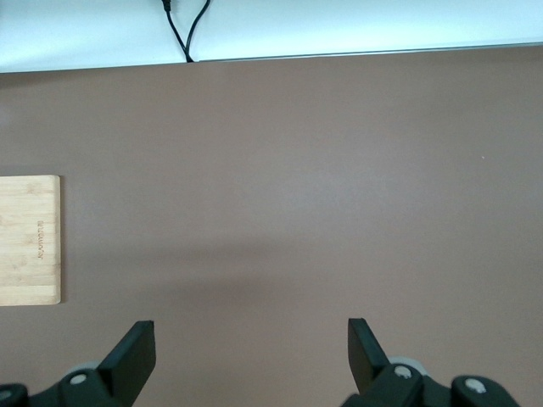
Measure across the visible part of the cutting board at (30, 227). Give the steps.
True size ≈ 23.5 cm
Endpoints: (30, 176), (30, 304)
Size in pixels = 304 - 176 = 128 px
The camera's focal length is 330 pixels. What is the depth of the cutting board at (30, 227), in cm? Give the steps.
Depth = focal length * true size / size in pixels = 330 * 23.5 / 128 = 60.6 cm
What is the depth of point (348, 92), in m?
0.604
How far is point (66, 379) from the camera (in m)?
0.103
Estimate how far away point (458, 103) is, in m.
0.598
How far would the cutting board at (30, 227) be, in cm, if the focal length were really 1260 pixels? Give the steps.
Depth = focal length * true size / size in pixels = 1260 * 23.5 / 128 = 231.3 cm
